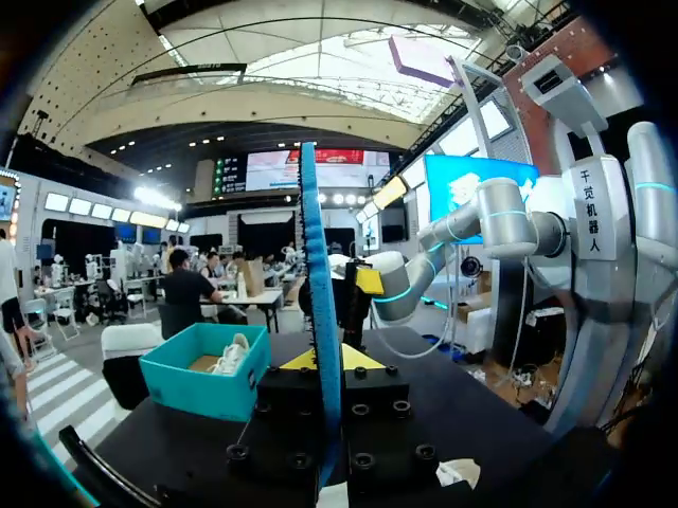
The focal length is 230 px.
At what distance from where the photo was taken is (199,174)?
598.7 cm

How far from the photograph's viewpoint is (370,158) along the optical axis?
6243 mm

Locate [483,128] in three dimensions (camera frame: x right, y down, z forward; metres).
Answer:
(1.400, -1.249, 1.519)

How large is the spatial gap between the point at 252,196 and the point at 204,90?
11.869ft

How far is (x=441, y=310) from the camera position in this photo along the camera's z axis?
3.86 metres

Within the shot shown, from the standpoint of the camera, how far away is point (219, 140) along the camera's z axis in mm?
5203

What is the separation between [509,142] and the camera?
1942 mm

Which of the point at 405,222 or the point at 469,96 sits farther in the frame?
the point at 405,222

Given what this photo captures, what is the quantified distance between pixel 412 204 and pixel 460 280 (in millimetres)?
3508

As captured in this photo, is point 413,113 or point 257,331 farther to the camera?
point 413,113

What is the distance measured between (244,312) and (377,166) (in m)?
5.51

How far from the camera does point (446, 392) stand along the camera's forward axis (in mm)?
486

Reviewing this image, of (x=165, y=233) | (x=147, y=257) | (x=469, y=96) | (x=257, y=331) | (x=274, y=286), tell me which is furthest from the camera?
(x=165, y=233)

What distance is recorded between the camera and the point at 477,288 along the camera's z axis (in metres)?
2.54

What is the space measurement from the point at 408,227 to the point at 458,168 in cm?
466.2

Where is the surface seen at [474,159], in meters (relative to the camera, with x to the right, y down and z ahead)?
(0.993, -0.726, 1.279)

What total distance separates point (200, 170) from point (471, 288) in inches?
309.62

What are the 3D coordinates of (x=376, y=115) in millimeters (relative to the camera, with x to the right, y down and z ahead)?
(1013, -3639, 4770)

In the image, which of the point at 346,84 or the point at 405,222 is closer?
the point at 346,84

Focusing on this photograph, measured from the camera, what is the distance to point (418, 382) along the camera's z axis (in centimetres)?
56.5

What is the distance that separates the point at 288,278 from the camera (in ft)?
13.27

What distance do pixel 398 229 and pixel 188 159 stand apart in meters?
7.05

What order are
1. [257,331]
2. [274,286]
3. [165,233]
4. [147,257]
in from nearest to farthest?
1. [257,331]
2. [274,286]
3. [147,257]
4. [165,233]
